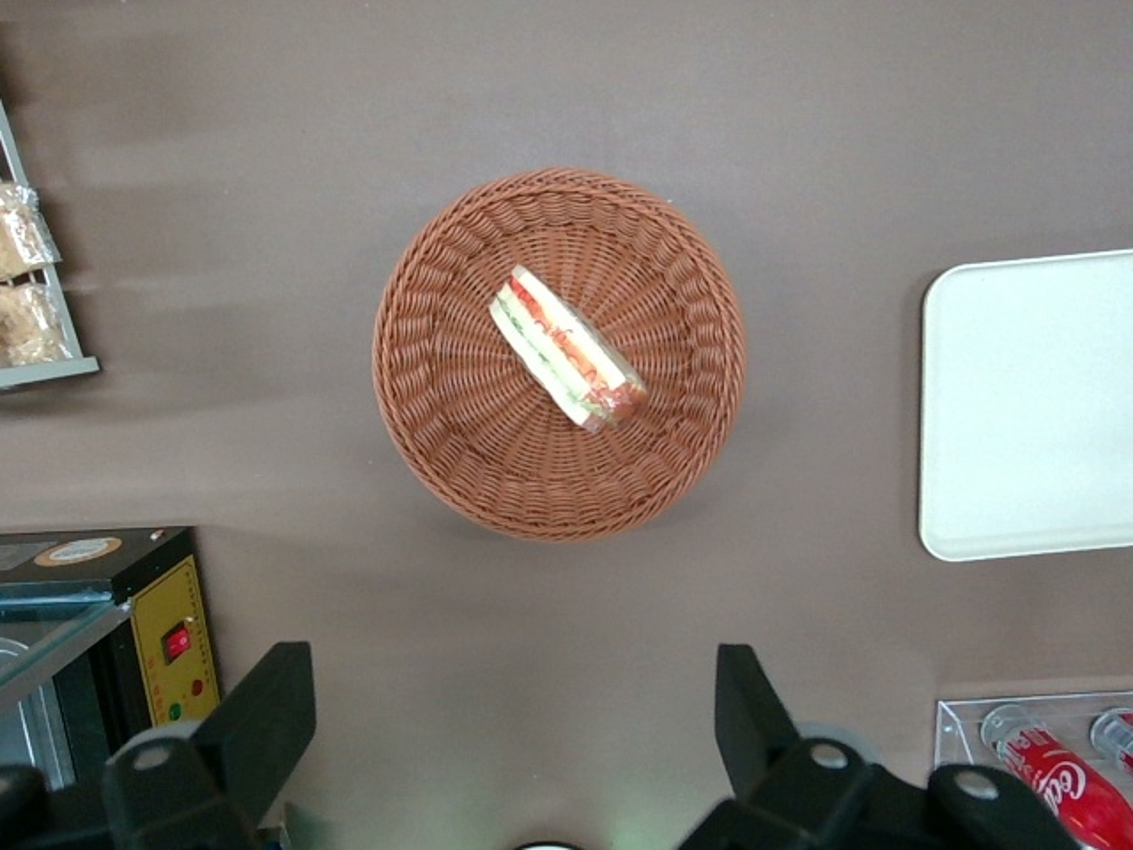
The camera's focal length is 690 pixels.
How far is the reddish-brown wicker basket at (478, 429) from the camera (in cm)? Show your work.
Real size ≈ 29.2 cm
Edge pixels: (559, 169), (559, 539)
Size in pixels = 539 − 169 = 370 px
Distance = focal length × real size / size in pixels = 690 × 29.2 / 370 = 54.5 cm
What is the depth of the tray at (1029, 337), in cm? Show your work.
Real size ≈ 26.3 cm
Edge pixels: (1026, 261), (1026, 553)
Size in pixels = 553 − 261 = 292 px
Distance = focal length × real size / size in pixels = 690 × 26.3 / 292 = 62.1 cm
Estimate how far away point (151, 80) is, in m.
0.549
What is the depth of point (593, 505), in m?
0.587
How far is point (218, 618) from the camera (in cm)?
65.1
